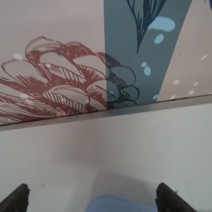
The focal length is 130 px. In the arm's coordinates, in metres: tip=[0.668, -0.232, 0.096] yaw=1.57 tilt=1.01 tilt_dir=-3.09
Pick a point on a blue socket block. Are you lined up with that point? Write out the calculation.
Blue socket block: pixel (128, 208)
Going straight down, the gripper lands at: (95, 194)
Error right in the picture ~ 0.033 m
Error up in the picture ~ -0.013 m
Picture right, in the arm's axes = (cos(yaw), sin(yaw)) = (cos(1.57), sin(1.57)) = (0.001, 1.000)
Picture up, in the arm's axes = (-sin(yaw), cos(yaw)) = (-1.000, 0.001)
Move = error right * picture right + error up * picture up = 0.033 * (0.001, 1.000) + (-0.013) * (-1.000, 0.001) = (0.013, 0.033) m
New position = tip + move = (0.668, -0.232) + (0.013, 0.033) = (0.681, -0.199) m
Length of the move = sqrt(0.013**2 + 0.033**2) = 0.035 m
Lined up (within 0.02 m)? 0.035 >= 0.02, so no
